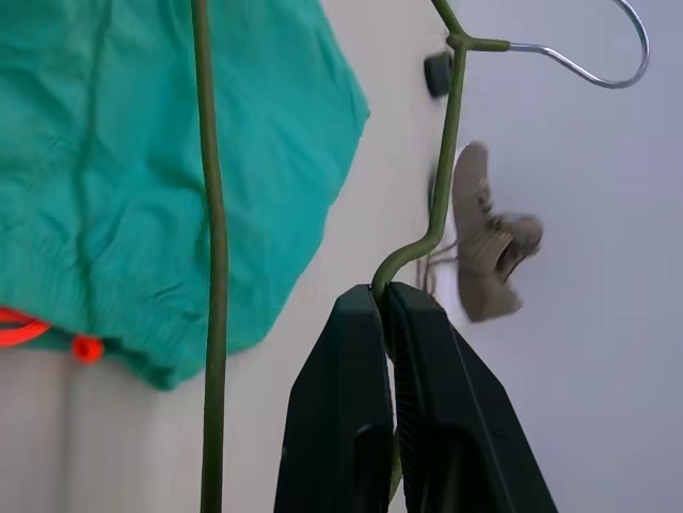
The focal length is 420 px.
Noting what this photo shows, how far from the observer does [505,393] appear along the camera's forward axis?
0.217 feet

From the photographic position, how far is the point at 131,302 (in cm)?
17.2

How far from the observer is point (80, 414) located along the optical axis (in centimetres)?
16.7

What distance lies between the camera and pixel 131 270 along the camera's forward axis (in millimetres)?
172

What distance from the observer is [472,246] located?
0.538 meters

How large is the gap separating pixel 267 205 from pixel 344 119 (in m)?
0.149

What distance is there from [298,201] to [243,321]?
0.325 feet

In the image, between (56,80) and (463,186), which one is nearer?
(56,80)

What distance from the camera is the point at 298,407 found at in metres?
0.065

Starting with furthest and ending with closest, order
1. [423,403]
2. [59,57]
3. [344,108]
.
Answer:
[344,108] > [59,57] > [423,403]

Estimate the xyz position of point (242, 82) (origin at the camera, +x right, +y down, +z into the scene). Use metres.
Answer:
(-0.058, -0.108, 0.260)

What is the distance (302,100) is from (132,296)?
20.7 cm

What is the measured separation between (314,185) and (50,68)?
0.187 meters

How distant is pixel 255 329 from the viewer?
248 mm

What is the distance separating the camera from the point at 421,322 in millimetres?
76

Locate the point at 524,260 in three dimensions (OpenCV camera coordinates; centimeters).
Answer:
(27.1, 0.6, 60.6)

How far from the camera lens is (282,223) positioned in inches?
10.85

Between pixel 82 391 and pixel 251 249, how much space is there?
0.109 m

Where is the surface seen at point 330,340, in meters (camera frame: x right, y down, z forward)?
(-0.001, 0.015, 0.073)

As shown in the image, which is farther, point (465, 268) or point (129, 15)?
point (465, 268)

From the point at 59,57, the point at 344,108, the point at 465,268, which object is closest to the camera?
the point at 59,57

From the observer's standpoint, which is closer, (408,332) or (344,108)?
(408,332)
